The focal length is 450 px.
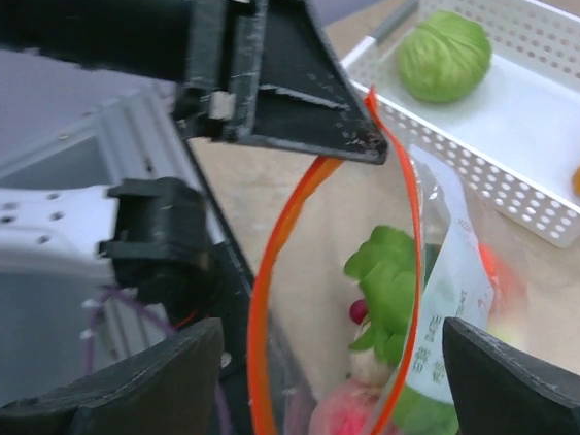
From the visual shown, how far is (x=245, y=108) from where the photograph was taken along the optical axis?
178 mm

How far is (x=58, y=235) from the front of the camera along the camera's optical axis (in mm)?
327

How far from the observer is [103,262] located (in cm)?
33.0

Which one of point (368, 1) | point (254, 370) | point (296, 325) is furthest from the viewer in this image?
point (368, 1)

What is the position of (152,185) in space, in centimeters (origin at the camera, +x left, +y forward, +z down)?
(10.4, 35.8, -2.5)

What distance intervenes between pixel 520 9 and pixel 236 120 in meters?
0.447

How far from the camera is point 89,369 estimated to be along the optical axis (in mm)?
443

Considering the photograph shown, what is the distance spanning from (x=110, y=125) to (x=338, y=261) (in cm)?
35.2

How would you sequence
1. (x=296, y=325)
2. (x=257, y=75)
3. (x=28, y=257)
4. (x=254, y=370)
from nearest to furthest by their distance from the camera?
1. (x=257, y=75)
2. (x=254, y=370)
3. (x=28, y=257)
4. (x=296, y=325)

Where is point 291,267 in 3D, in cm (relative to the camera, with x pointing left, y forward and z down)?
(-0.2, 46.2, 5.1)

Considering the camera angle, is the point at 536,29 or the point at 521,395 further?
the point at 536,29

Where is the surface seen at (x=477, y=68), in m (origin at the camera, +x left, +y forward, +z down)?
(-0.198, 0.452, -0.157)

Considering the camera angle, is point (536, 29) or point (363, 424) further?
point (536, 29)

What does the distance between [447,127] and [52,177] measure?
0.480 m

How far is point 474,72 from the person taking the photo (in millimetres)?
454

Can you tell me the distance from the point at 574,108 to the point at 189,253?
447 millimetres

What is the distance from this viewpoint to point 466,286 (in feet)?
0.710

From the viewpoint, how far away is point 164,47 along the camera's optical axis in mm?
174

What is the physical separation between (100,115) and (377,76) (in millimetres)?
361

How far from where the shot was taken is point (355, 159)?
215 millimetres

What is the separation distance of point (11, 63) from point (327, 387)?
1.587 ft

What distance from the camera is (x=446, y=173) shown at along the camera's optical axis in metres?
0.245
